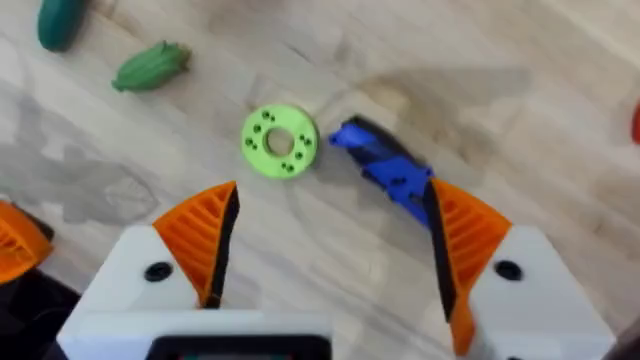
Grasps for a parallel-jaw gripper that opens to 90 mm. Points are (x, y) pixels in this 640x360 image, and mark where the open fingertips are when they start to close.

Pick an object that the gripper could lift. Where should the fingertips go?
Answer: [[283, 142], [305, 177]]

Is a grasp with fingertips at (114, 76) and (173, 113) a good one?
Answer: No

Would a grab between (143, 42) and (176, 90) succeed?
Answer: Yes

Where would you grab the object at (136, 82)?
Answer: [[142, 48], [167, 91]]

